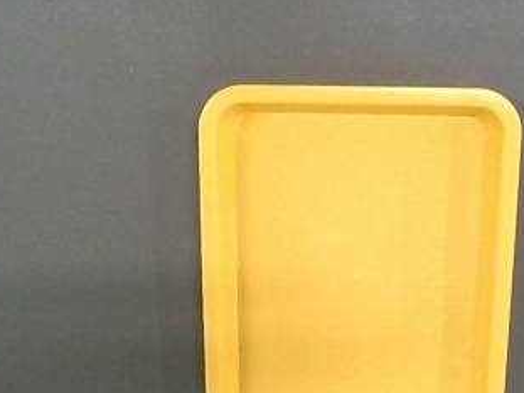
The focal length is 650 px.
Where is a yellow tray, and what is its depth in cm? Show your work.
Location: (361, 100)
Edge pixels: (203, 270), (513, 277)
Size in the image = sqrt((513 - 203)**2 + (277 - 270)**2) = 310 px
True size ~ 26.4 cm
Distance from the camera = focal length * true size / size in the image = 650 * 26.4 / 310 = 55.4 cm
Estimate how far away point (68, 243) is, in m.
0.589
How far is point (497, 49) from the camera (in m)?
0.542
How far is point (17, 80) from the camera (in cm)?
56.3
